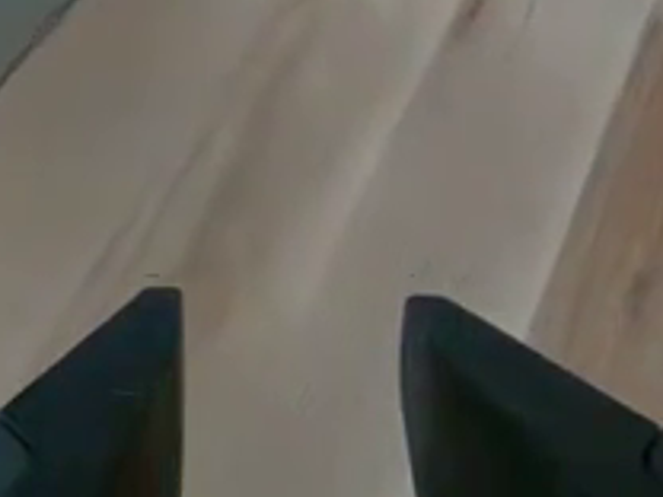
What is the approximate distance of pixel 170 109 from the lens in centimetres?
23.9

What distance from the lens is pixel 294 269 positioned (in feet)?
0.734

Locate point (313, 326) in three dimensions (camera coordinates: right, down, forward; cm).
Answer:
(-0.4, 1.6, 21.8)

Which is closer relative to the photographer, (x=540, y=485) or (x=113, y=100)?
(x=540, y=485)

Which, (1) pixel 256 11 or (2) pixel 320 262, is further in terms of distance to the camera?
(1) pixel 256 11

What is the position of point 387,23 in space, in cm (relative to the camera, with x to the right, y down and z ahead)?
(1.3, -5.6, 25.7)

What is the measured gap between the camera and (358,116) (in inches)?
9.62

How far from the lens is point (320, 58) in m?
0.250

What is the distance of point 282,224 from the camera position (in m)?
0.228

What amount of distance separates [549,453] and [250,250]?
0.508 ft

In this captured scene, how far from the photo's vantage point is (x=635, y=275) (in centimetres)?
23.3

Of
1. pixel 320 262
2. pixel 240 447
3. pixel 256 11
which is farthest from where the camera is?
pixel 256 11

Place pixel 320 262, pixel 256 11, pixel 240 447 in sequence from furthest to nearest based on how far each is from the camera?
pixel 256 11, pixel 320 262, pixel 240 447

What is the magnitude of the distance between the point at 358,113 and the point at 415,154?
1.7 centimetres

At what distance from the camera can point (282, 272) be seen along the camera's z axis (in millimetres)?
223

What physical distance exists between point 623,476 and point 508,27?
0.672ft

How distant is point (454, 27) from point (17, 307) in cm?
12.7

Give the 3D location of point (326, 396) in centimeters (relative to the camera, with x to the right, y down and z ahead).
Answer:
(-0.2, 2.9, 21.2)

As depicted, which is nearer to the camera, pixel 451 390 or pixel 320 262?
pixel 451 390

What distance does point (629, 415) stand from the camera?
0.264 feet

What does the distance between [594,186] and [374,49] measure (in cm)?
6.1

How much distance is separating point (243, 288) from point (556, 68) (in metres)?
0.097

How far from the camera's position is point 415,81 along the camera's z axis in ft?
0.822
